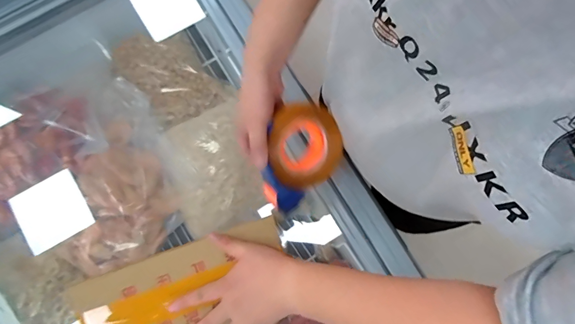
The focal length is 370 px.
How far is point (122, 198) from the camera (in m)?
0.768
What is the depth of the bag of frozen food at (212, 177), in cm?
81.9
